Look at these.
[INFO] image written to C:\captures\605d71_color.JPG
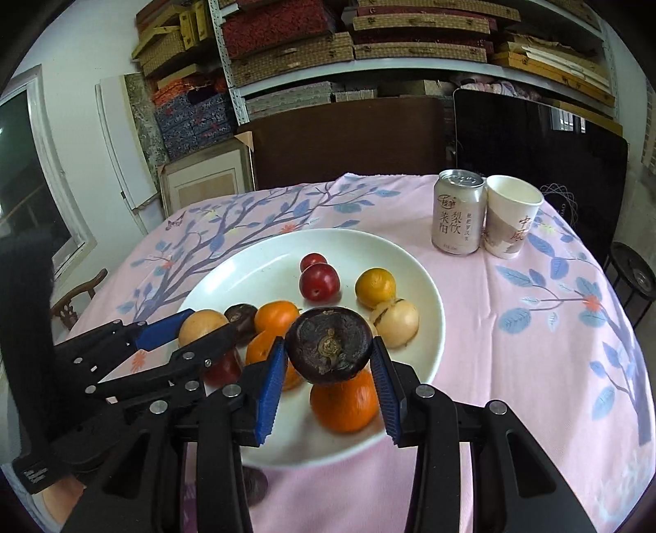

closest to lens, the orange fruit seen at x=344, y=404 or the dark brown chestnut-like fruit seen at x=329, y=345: The dark brown chestnut-like fruit
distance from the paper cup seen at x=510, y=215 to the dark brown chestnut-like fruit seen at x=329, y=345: 240 millimetres
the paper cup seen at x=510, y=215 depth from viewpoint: 214 millimetres
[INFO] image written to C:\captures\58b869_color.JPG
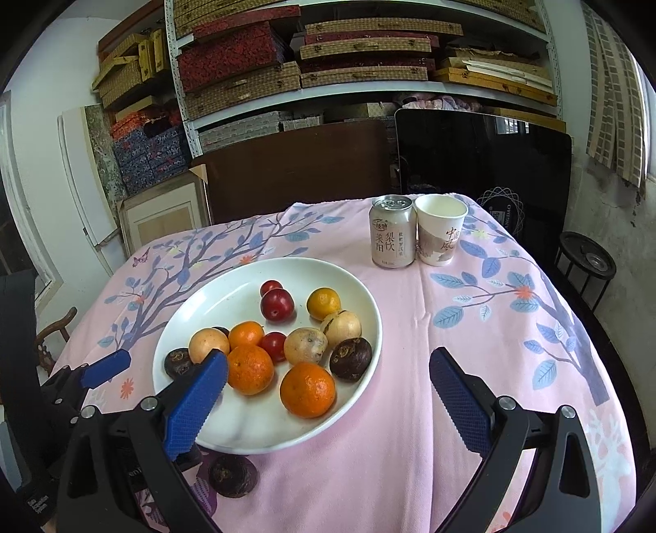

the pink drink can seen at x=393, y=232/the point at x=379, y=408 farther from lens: The pink drink can seen at x=393, y=232
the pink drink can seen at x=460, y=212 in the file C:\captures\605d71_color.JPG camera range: 241 millimetres
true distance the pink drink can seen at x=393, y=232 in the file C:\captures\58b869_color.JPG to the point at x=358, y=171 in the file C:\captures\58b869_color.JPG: 805 millimetres
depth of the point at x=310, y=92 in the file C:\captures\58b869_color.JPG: 840 millimetres
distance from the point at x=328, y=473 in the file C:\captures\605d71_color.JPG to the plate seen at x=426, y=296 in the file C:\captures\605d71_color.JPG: 163 millimetres
